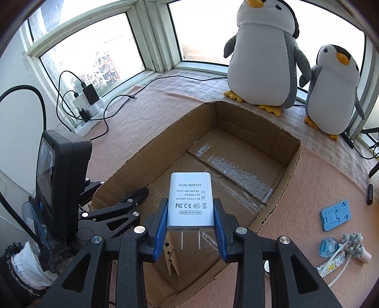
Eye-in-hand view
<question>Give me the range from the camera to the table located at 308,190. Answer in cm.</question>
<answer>Seen from the camera, the table located at 308,190 lies at a depth of 17.9 centimeters.</answer>
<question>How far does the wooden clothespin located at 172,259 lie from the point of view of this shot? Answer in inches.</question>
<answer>In this image, the depth of the wooden clothespin located at 172,259 is roughly 6.3 inches.</answer>
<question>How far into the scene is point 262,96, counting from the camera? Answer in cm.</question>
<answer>Measured from the camera, point 262,96 is 27.5 centimeters away.</answer>
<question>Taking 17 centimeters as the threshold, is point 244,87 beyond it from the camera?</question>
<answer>Yes</answer>
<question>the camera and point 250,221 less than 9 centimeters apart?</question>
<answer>No</answer>
